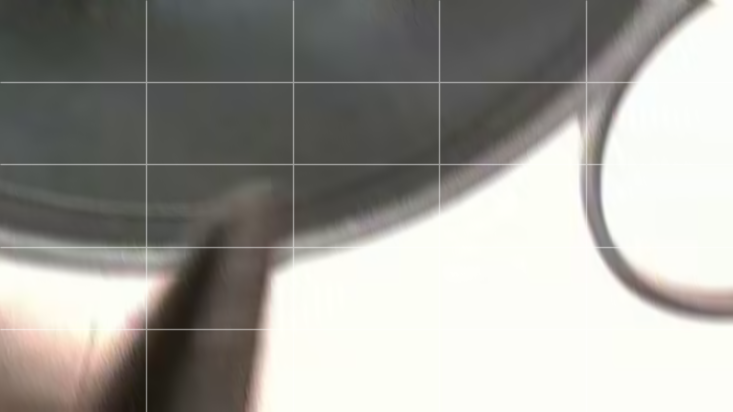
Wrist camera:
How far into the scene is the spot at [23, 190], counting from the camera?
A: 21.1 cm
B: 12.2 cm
A
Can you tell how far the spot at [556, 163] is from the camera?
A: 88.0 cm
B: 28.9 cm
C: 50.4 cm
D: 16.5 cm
C
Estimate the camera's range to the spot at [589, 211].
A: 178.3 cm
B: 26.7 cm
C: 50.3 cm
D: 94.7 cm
C
